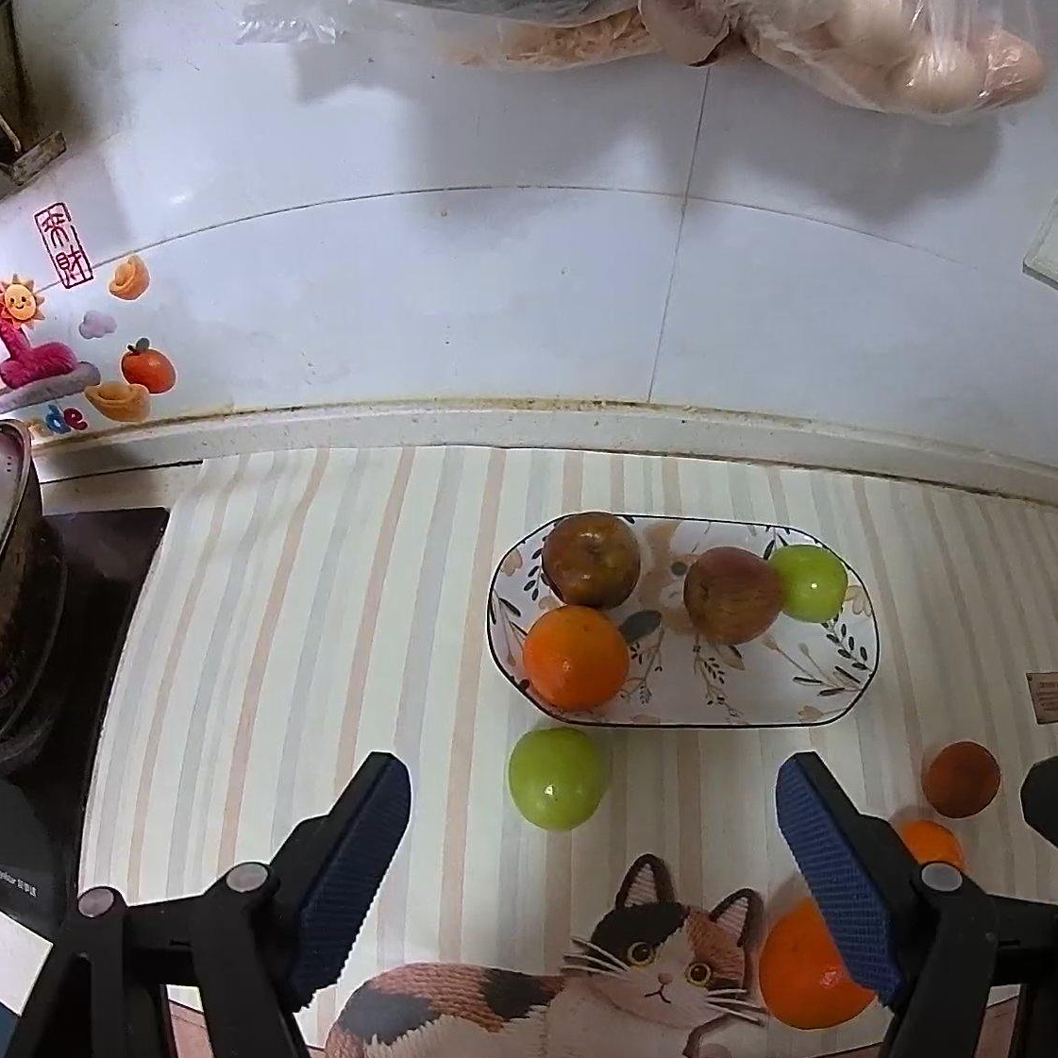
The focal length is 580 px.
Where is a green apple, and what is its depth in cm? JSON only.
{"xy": [814, 577], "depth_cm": 37.9}
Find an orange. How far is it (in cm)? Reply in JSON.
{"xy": [573, 648], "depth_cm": 33.5}
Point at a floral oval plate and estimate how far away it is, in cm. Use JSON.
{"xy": [798, 675], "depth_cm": 39.3}
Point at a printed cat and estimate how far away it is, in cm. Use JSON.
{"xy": [473, 1045], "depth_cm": 27.0}
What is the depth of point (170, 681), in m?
0.361
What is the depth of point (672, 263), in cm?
34.1
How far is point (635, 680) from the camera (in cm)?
38.5
